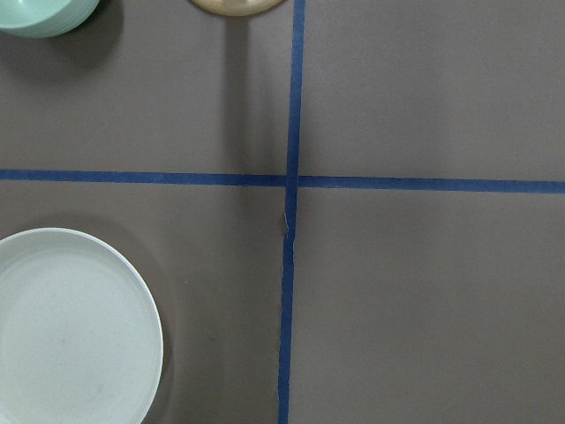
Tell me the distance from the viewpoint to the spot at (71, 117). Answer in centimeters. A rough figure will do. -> The scene depth at the spot at (71, 117) is 38 cm.
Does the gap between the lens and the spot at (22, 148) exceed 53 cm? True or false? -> false
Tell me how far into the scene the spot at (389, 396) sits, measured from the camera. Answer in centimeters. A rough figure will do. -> The distance between the lens and the spot at (389, 396) is 34 cm.
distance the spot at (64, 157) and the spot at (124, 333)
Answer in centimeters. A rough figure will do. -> The distance separating the spot at (64, 157) and the spot at (124, 333) is roughly 17 cm.
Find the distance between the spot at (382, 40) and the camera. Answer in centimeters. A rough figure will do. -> The estimated depth of the spot at (382, 40) from the camera is 35 cm.
